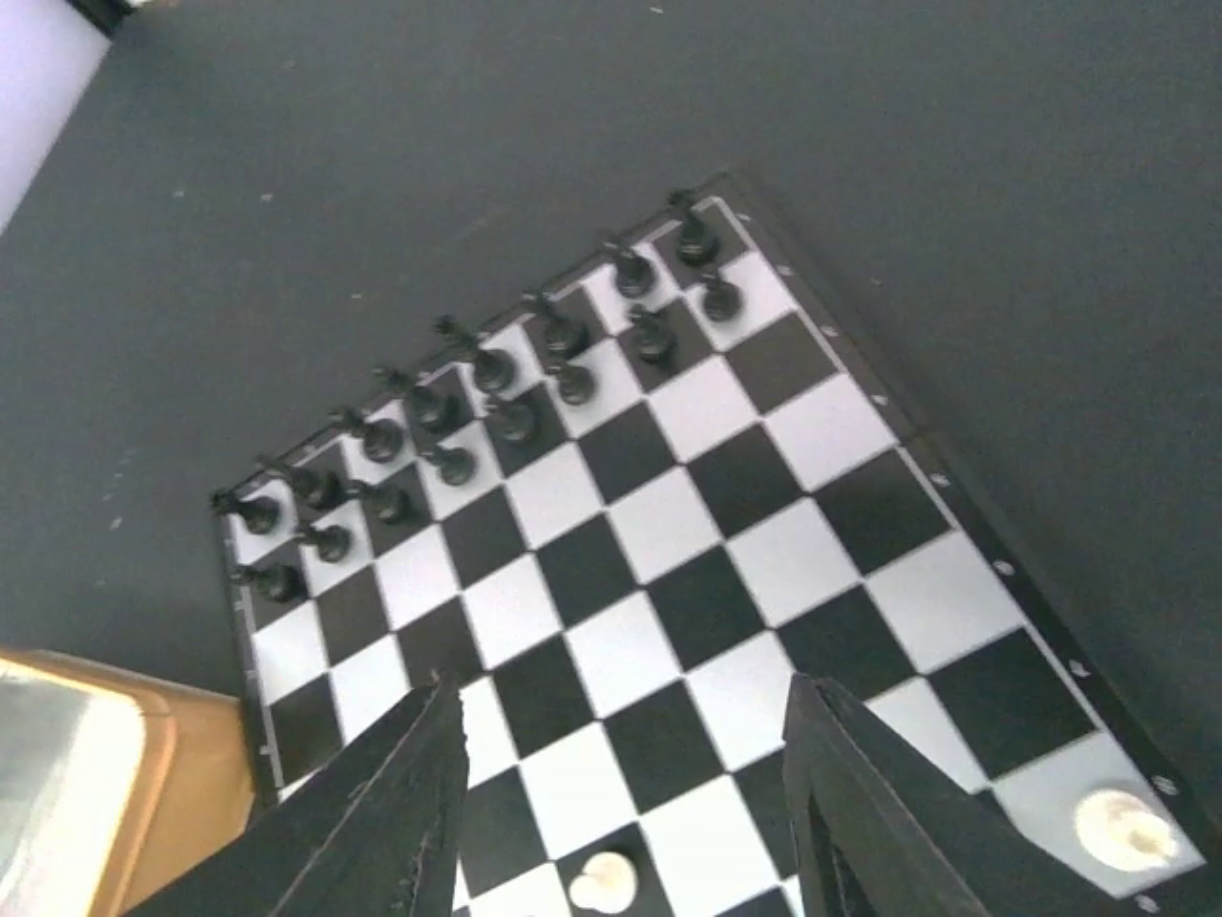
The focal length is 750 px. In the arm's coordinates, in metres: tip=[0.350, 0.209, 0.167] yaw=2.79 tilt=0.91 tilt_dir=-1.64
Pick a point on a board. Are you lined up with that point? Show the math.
Board: pixel (749, 516)
Spot straight below the gripper: (794, 756)
Gap right in the image ≈ -0.006 m
Gap up in the image ≈ 0.074 m
Image right, in the arm's axes = (cos(yaw), sin(yaw)) = (cos(2.79), sin(2.79)) = (-0.939, 0.344)
Image up, in the arm's axes = (-sin(yaw), cos(yaw)) = (-0.344, -0.939)
Move = gap right × image right + gap up × image up = -0.006 × (-0.939, 0.344) + 0.074 × (-0.344, -0.939) = (-0.020, -0.072) m
Target = tip + move = (0.350, 0.209) + (-0.020, -0.072) = (0.330, 0.137) m
Distance to move = √((-0.020)² + (-0.072)²) = 0.075 m
Lined up (within 0.02 m)? 0.075 ≥ 0.02, so no
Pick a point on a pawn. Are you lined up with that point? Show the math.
Pawn: pixel (333, 543)
Spot straight below the gripper: (794, 756)
Gap right in the image ≈ -0.171 m
Gap up in the image ≈ 0.081 m
Image right, in the arm's axes = (cos(yaw), sin(yaw)) = (cos(2.79), sin(2.79)) = (-0.939, 0.344)
Image up, in the arm's axes = (-sin(yaw), cos(yaw)) = (-0.344, -0.939)
Move = gap right × image right + gap up × image up = -0.171 × (-0.939, 0.344) + 0.081 × (-0.344, -0.939) = (0.133, -0.135) m
Target = tip + move = (0.350, 0.209) + (0.133, -0.135) = (0.483, 0.074) m
Distance to move = √(0.133² + (-0.135)²) = 0.190 m
Lined up (within 0.02 m)? 0.190 ≥ 0.02, so no
